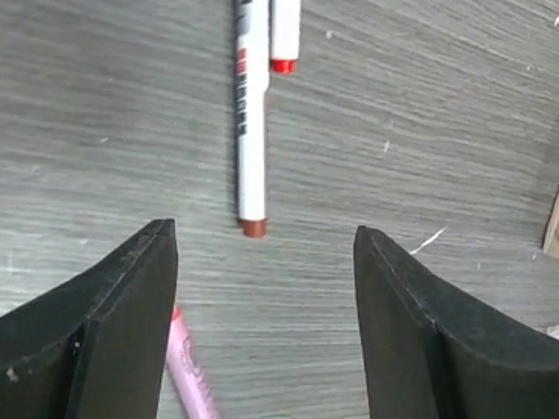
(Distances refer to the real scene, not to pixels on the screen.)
the spot at (x=79, y=20) to the spot at (x=31, y=235) straight line: 68 millimetres
depth to the spot at (x=146, y=324): 111 millimetres
nearer the camera, the spot at (x=31, y=235) or the spot at (x=327, y=395): the spot at (x=31, y=235)
foreground pick, the spot at (x=438, y=57) vs the spot at (x=122, y=296): the spot at (x=122, y=296)
